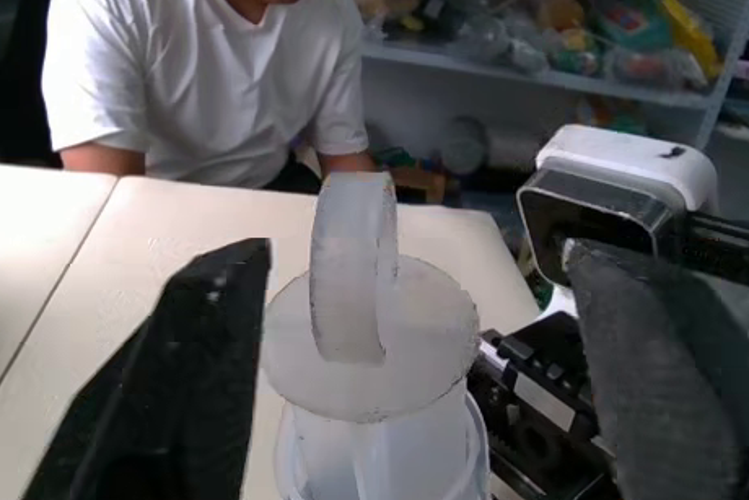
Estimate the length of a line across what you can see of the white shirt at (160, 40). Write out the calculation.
Physical span ~ 44.6 cm
Endpoints: (48, 30), (359, 58)
Span in pixels = sqrt((359 - 48)**2 + (58 - 30)**2) = 312 px
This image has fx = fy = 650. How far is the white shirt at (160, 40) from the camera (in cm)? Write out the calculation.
Depth = focal length * physical span / span in pixels = 650 * 44.6 / 312 = 92.9 cm
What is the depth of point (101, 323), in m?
0.441
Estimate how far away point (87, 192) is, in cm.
59.7
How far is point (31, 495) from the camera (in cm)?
6.3
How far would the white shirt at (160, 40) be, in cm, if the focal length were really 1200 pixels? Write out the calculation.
Depth = focal length * physical span / span in pixels = 1200 * 44.6 / 312 = 171.5 cm
